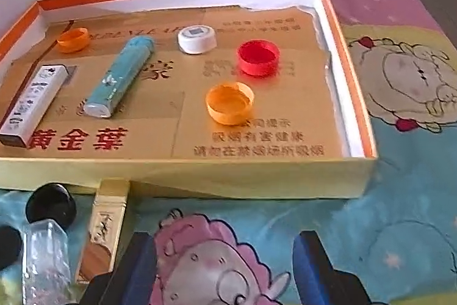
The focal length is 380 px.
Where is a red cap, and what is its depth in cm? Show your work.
Location: (256, 54)
Edges: (238, 58), (279, 58)
Apparent size = 279 - 238 = 41 px
Physical size ~ 3.1 cm
Distance from the camera = focal length * physical size / apparent size = 380 * 3.1 / 41 = 28.7 cm
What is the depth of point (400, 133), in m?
0.228
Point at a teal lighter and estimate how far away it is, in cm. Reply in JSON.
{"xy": [104, 99], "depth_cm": 24.8}
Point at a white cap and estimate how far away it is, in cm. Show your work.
Location: (192, 38)
Edges: (177, 39), (216, 39)
Apparent size = 216 - 177 = 39 px
Physical size ~ 3.0 cm
Distance from the camera = focal length * physical size / apparent size = 380 * 3.0 / 39 = 29.2 cm
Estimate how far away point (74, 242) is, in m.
0.190
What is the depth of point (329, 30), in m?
0.289
